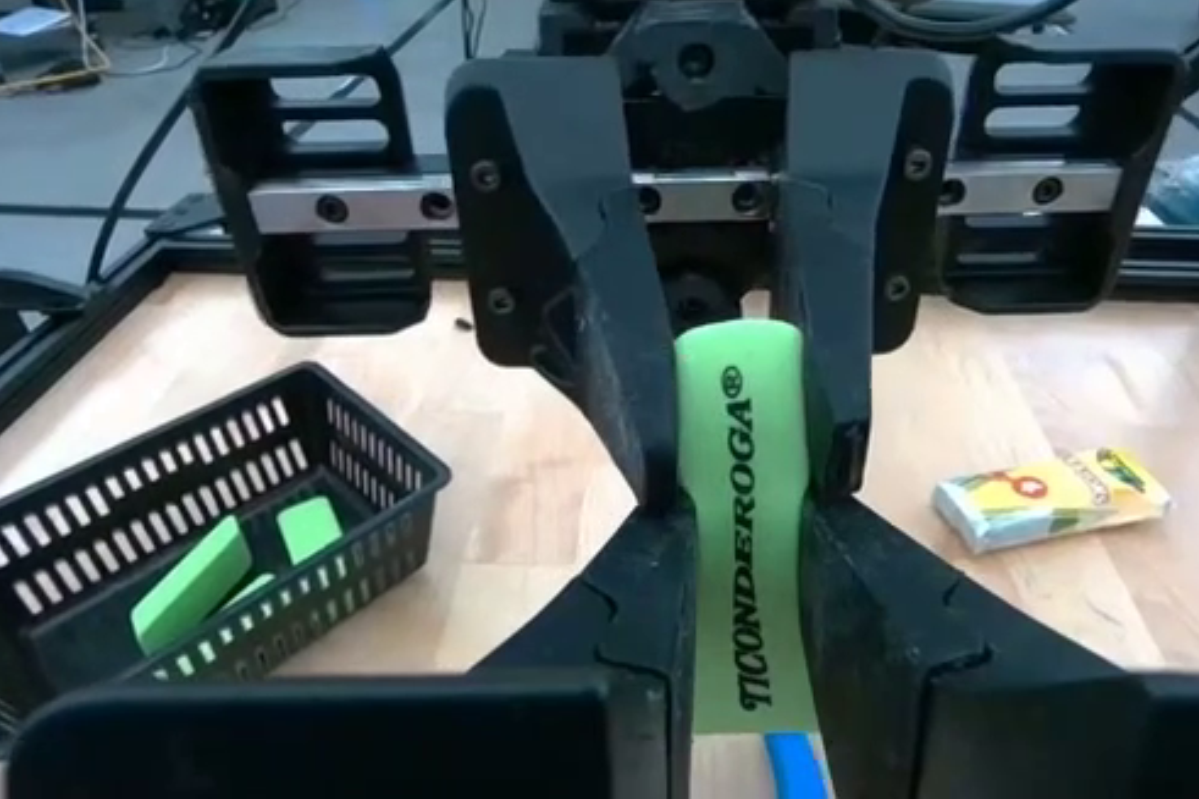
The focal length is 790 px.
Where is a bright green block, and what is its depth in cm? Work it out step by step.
Position in the image: (746, 482)
Opposite edges: (738, 322), (755, 732)
Span in pixels = √((755 - 738)² + (732 - 322)²) = 410 px
Physical span ≈ 5.3 cm
Distance from the camera = focal length × physical span / span in pixels = 790 × 5.3 / 410 = 10.2 cm
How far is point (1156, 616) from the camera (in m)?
0.32
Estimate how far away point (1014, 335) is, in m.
0.48
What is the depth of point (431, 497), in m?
0.30
